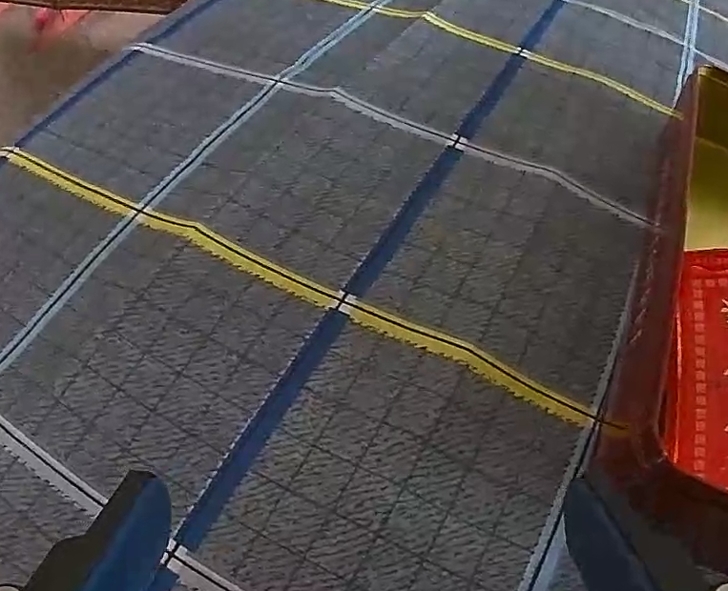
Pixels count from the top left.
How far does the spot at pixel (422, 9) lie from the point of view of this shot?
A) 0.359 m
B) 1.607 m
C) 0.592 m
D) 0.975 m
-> A
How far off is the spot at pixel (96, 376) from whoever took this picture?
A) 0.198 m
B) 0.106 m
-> A
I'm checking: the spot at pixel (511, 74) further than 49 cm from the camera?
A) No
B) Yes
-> A
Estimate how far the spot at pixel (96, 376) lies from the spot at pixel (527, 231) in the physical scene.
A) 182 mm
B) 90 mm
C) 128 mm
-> A
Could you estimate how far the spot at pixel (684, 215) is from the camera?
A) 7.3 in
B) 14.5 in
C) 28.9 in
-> A
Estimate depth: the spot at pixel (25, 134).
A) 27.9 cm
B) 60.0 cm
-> A
